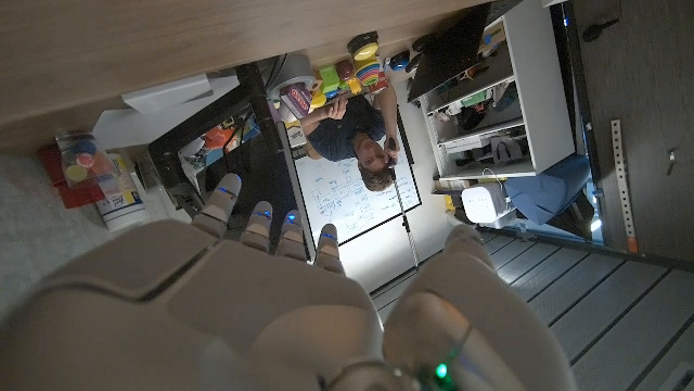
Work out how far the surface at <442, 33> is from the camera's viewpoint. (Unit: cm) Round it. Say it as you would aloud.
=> Eighty-one centimetres
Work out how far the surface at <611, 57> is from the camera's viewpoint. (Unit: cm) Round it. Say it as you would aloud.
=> Ninety-five centimetres
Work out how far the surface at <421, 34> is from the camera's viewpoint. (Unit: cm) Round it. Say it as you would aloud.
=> Seventy-nine centimetres
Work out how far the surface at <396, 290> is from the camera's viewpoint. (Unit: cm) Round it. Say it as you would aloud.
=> Two hundred twenty-six centimetres
